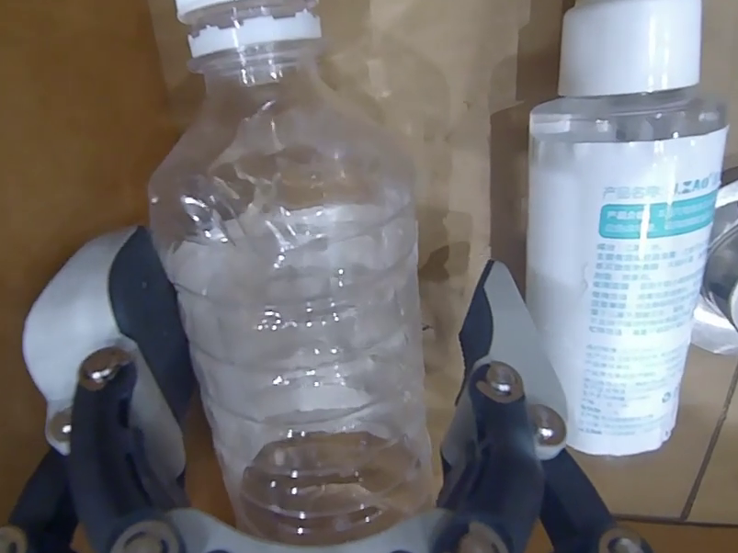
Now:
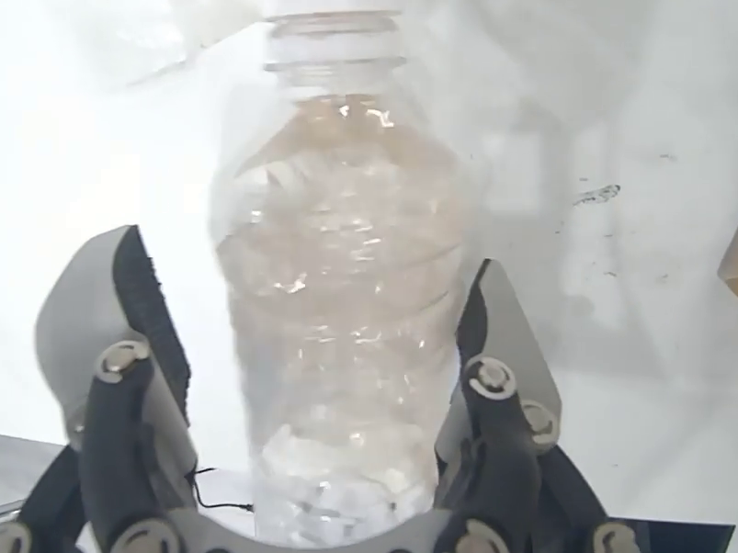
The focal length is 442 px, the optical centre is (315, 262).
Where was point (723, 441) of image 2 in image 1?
hidden
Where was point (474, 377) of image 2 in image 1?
on the gripper
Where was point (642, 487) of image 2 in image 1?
hidden
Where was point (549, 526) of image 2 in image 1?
on the gripper
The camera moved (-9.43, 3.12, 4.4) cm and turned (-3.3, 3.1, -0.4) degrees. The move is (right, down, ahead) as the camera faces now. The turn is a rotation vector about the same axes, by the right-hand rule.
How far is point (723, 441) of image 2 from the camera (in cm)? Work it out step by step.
In image 1: hidden, so can't triangulate
Depth by eye ≈ 15.5 cm
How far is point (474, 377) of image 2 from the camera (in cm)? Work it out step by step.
In image 1: it moves with the camera, so can't triangulate
Depth by eye ≈ 9.3 cm
